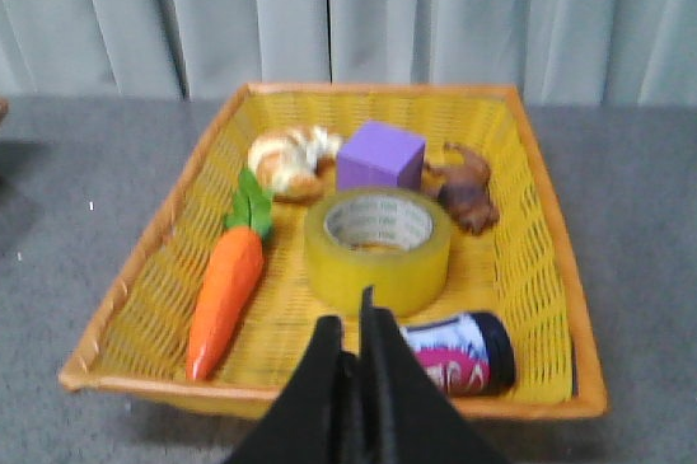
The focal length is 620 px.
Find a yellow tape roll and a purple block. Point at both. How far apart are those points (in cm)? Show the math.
Yellow tape roll: at (406, 229), depth: about 50.6 cm
Purple block: at (383, 154), depth: about 53.3 cm
Difference across the image: about 6.5 cm
Depth difference = 53.3 - 50.6 = 2.7 cm
Distance = sqrt(difference across the image^2 + depth difference^2) = sqrt(6.5^2 + 2.7^2) = 7.0 cm
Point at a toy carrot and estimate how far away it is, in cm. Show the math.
Pixel: (237, 258)
Edge pixels: (206, 269), (254, 287)
Size in the image = sqrt((254 - 206)^2 + (287 - 269)^2) = 51 px
Actual size: about 3.7 cm
Distance = focal length * actual size / size in the image = 620 * 3.7 / 51 = 45.0 cm
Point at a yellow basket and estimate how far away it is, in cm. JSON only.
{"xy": [514, 271], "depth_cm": 46.5}
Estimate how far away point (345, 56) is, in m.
0.773
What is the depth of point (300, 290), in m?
0.484
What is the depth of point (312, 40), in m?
0.763
